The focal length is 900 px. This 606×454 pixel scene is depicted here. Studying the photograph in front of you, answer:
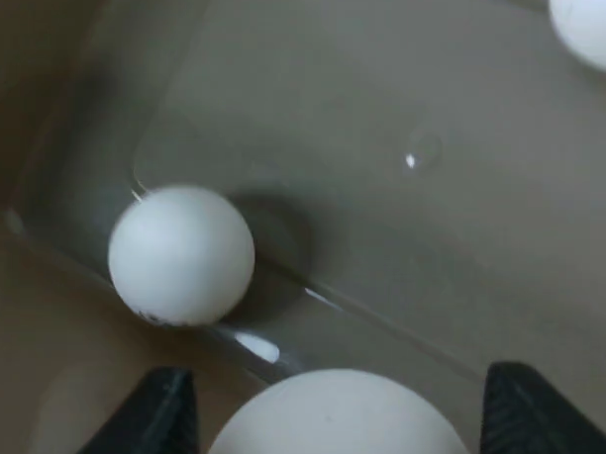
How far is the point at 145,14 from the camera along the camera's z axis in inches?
11.70

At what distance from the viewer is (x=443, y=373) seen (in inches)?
9.52

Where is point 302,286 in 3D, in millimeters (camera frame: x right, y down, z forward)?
(0, 17, 261)

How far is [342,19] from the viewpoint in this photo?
0.886ft

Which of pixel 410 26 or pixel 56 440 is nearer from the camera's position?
pixel 56 440

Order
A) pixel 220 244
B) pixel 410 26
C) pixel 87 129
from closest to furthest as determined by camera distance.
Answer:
pixel 220 244, pixel 410 26, pixel 87 129

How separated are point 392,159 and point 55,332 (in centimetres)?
10.5

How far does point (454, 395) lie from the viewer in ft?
0.787

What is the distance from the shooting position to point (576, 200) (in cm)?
23.7

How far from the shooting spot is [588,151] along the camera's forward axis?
237 mm

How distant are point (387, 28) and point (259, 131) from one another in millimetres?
49

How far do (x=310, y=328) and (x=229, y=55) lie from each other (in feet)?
0.298

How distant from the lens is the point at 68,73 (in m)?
0.301

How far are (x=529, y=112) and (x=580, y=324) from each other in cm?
5.9

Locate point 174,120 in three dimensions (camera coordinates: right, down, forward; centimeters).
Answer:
(-4.1, -3.4, 28.5)

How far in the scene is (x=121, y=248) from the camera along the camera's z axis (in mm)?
238

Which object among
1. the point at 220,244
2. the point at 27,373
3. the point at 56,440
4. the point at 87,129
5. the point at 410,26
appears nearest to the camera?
the point at 56,440

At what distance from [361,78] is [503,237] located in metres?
0.064

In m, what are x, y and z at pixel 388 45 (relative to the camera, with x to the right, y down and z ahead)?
(0.025, -0.053, 0.263)

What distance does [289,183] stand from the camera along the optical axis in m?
0.267

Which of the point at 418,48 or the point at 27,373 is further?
the point at 418,48

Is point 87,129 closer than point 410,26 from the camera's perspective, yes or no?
No

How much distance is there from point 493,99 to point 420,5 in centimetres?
3.7
